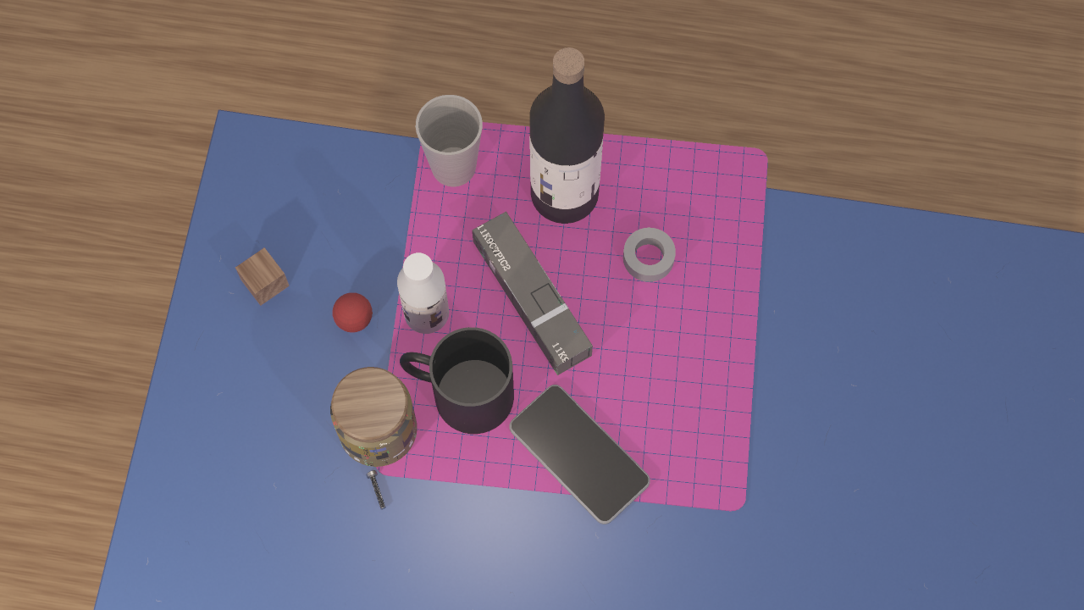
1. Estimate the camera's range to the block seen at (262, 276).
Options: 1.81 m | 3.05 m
1.81 m
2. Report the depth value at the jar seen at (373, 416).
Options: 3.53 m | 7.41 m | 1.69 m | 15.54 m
1.69 m
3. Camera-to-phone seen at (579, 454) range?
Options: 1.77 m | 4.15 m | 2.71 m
1.77 m
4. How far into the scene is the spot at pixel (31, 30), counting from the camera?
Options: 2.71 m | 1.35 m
2.71 m
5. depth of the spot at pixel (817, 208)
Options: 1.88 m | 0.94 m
1.88 m
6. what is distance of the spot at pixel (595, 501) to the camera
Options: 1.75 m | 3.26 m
1.75 m
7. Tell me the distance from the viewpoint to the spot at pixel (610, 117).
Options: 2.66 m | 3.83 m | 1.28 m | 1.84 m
2.66 m
